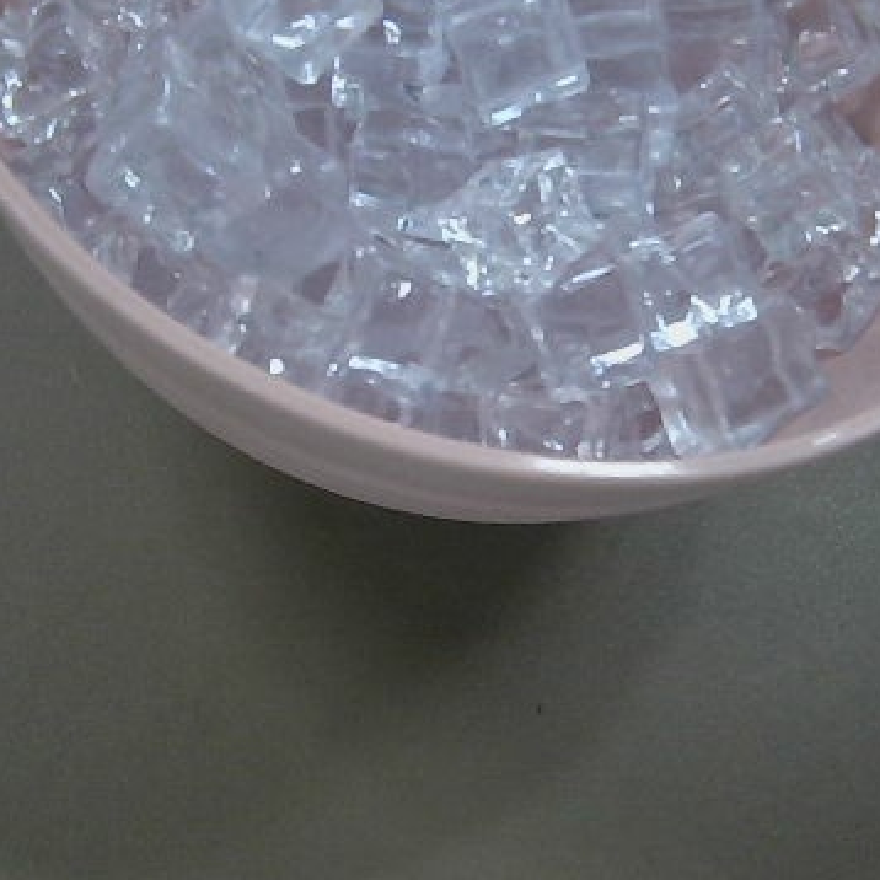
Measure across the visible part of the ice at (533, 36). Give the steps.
Physical span ~ 2.5 cm
Endpoints: (460, 65), (575, 20)
Span in pixels = sqrt((575 - 460)**2 + (65 - 20)**2) = 123 px
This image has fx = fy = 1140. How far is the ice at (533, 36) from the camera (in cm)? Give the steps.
Distance from the camera = focal length * physical span / span in pixels = 1140 * 2.5 / 123 = 23.2 cm
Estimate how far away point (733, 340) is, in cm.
20.7
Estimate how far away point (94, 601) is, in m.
0.225
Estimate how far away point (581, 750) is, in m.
0.232
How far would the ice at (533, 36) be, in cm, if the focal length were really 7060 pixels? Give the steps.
Distance from the camera = focal length * physical span / span in pixels = 7060 * 2.5 / 123 = 143.5 cm
